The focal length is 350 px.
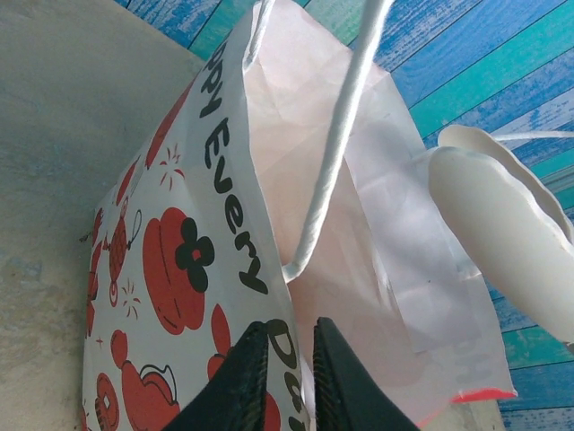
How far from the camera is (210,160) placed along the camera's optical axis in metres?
0.128

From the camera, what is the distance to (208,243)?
13.7 cm

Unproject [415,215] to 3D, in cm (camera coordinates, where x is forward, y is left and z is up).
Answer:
(21.8, -7.9, 0.0)

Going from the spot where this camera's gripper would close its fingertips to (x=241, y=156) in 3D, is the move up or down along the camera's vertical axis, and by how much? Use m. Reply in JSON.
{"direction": "up", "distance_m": 0.052}

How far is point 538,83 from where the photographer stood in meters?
0.633

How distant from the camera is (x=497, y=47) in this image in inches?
22.38

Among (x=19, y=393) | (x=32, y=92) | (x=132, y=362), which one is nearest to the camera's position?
(x=132, y=362)

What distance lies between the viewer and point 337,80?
22.3 centimetres

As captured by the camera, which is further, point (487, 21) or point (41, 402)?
point (487, 21)

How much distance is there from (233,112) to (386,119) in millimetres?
146

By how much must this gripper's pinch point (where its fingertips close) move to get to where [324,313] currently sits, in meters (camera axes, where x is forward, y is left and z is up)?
(0.165, -0.026, -0.039)

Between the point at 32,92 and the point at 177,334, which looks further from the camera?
the point at 32,92

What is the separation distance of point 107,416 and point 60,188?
20.5 cm

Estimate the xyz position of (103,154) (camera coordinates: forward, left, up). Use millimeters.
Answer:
(359, 191, 63)

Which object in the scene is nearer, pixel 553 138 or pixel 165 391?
pixel 165 391

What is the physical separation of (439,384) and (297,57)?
19.6 centimetres

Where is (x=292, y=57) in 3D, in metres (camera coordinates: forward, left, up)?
(0.200, -0.002, 0.091)

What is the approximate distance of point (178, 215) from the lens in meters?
0.151

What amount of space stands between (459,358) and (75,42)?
0.476 m

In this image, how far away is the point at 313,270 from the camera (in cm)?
27.0

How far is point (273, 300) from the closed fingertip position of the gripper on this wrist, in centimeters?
1.5

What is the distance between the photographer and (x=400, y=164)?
226 mm

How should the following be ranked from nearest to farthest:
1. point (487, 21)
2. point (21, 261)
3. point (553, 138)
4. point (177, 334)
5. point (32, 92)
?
1. point (177, 334)
2. point (21, 261)
3. point (32, 92)
4. point (487, 21)
5. point (553, 138)

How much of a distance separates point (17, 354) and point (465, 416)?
0.702 meters

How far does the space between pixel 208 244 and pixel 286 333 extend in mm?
51

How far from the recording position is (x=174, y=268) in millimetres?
155

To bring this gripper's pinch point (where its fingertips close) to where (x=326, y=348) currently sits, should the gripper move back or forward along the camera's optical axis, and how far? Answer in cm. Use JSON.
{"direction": "back", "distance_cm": 2.2}
